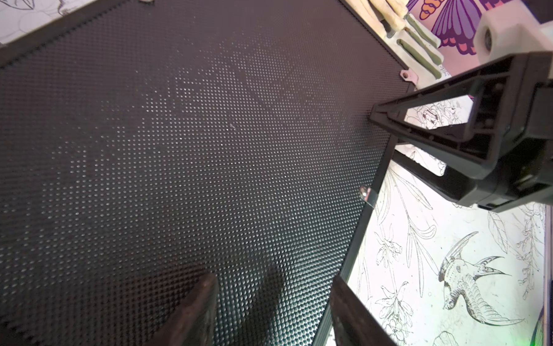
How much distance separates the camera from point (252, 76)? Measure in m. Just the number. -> 0.150
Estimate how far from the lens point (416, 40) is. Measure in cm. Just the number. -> 33.6
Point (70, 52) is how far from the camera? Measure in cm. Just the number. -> 11.3
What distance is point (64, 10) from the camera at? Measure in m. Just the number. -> 0.130
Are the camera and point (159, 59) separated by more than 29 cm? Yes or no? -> No.
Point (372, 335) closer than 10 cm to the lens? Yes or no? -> Yes.
